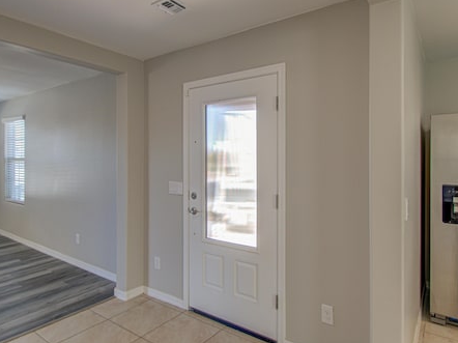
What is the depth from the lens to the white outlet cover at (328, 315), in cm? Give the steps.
Edges: (327, 304), (327, 324)
Physical size parallel to the image plane ≈ 14.0 cm
Size in pixels = 324 - 304 = 20 px
Focal length ≈ 290 px
Depth = focal length · physical size / size in pixels = 290 · 14.0 / 20 = 203.0 cm
